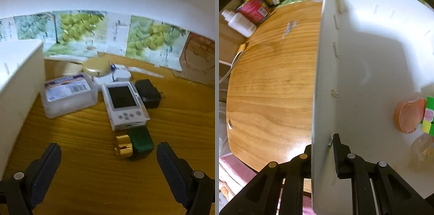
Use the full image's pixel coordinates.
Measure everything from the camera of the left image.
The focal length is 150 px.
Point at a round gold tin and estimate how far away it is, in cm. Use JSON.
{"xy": [96, 65], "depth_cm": 27.5}
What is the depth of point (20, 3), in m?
0.31
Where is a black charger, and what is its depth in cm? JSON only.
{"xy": [148, 92], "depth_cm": 25.3}
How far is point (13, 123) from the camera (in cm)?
18.4
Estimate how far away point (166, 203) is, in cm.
15.2
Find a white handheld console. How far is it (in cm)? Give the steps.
Position in the image: (124, 103)
Edges: (106, 109), (141, 100)
Span in the image = √((141 − 106)² + (109 − 100)²) = 36 px
Real span ≈ 5.8 cm
Depth = focal length × real span ÷ span in the image = 150 × 5.8 ÷ 36 = 24.2 cm
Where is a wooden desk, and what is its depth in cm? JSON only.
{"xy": [107, 187], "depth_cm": 16.6}
